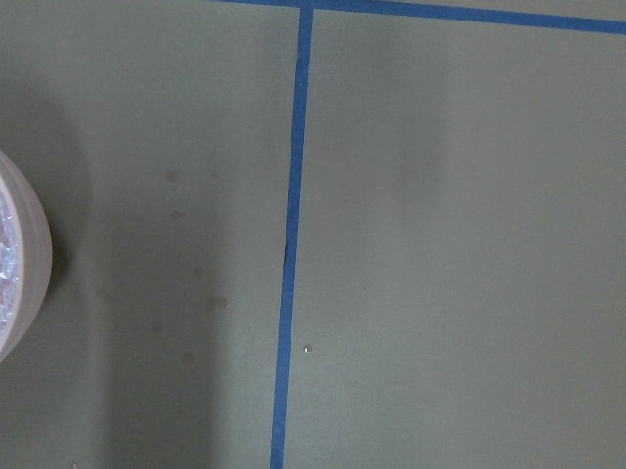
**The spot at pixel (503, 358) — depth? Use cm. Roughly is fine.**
37 cm

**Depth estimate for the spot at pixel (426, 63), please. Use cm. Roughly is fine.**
36 cm

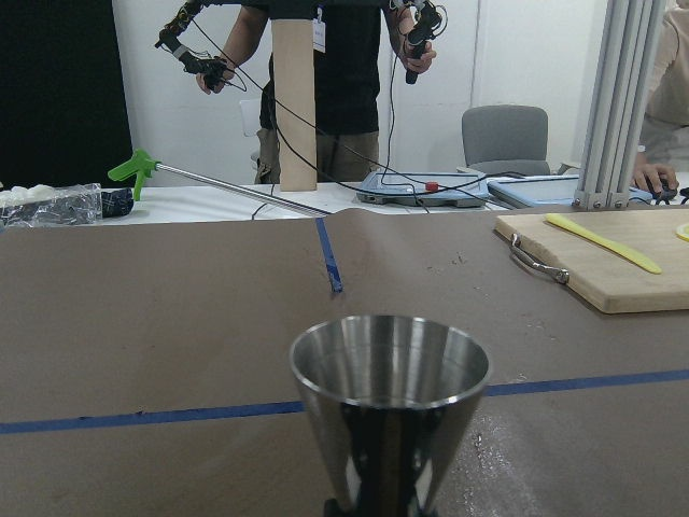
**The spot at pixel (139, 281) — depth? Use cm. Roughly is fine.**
48 cm

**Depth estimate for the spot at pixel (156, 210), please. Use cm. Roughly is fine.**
110 cm

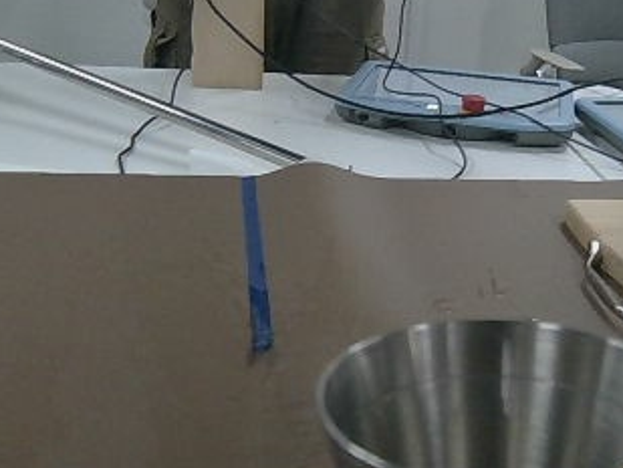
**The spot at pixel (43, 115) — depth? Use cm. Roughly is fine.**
112 cm

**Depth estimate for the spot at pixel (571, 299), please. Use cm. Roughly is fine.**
53 cm

